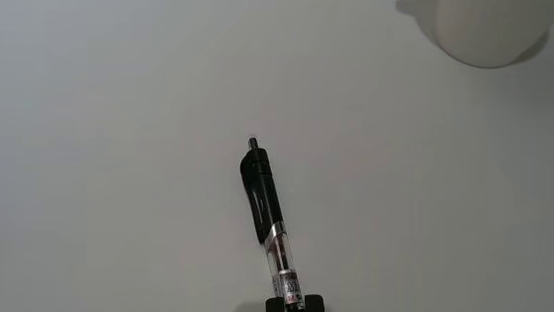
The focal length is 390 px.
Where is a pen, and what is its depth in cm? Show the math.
Pixel: (255, 171)
Opposite edges: (255, 228), (283, 221)
Size in the image = sqrt((283 - 255)^2 + (228 - 221)^2) = 29 px
True size: about 1.4 cm
Distance = focal length * true size / size in the image = 390 * 1.4 / 29 = 18.8 cm
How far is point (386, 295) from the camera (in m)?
0.184
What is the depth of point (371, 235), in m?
0.196
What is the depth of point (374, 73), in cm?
24.1
